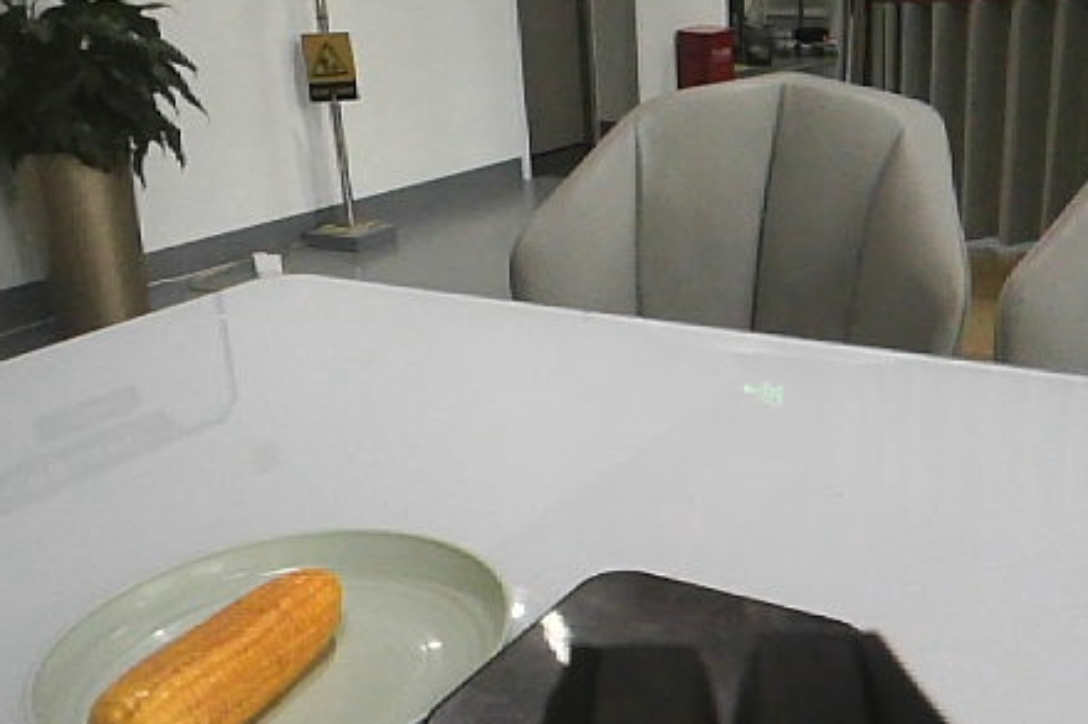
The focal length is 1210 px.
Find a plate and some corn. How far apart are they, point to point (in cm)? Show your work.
Plate: at (421, 599), depth ≈ 59.1 cm
Corn: at (196, 690), depth ≈ 47.3 cm
Gap in the image plane ≈ 6.2 cm
Depth gap = 59.1 − 47.3 = 11.8 cm
Total distance = √(gap in the image plane² + depth gap²) = √(6.2² + 11.8²) = 13.3 cm
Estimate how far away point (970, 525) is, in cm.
67.4
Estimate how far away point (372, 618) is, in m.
0.580
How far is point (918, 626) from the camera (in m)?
0.578
